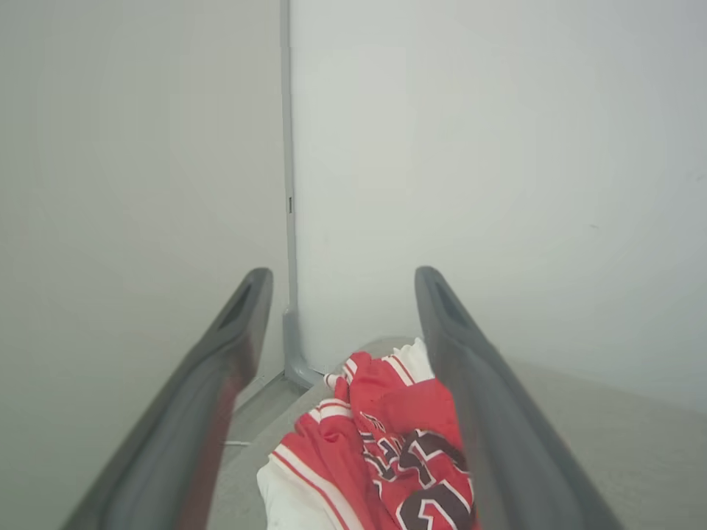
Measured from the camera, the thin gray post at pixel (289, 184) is 80.4 cm away.
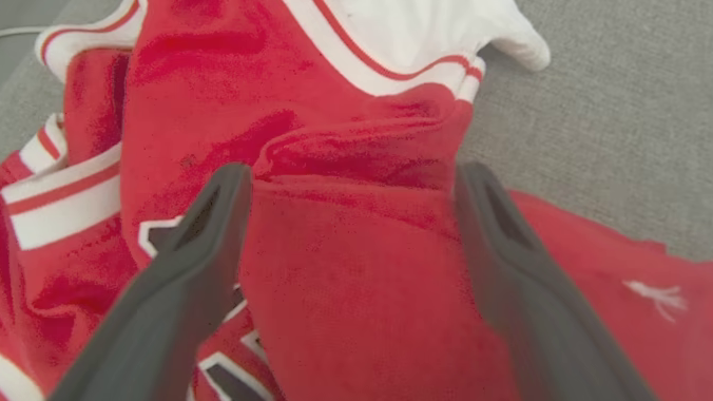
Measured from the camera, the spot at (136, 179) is 14.1 cm away.
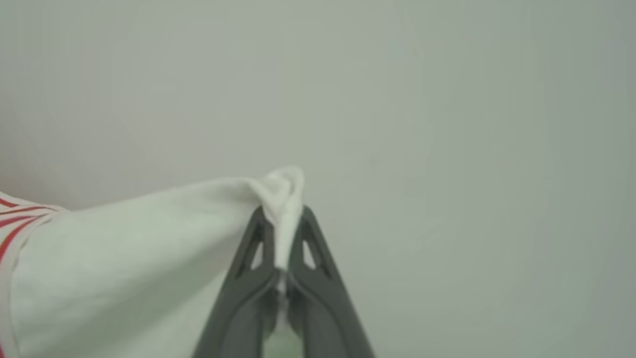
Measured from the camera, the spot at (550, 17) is 29.7 cm away.
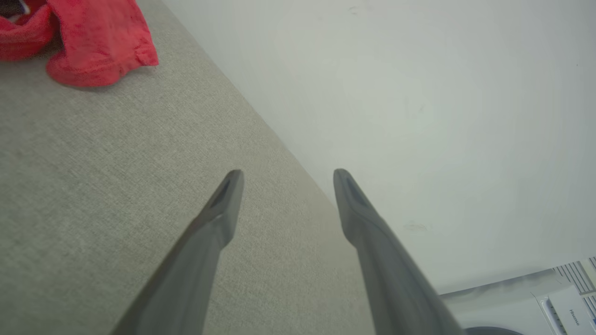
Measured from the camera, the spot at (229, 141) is 30.2 cm away.
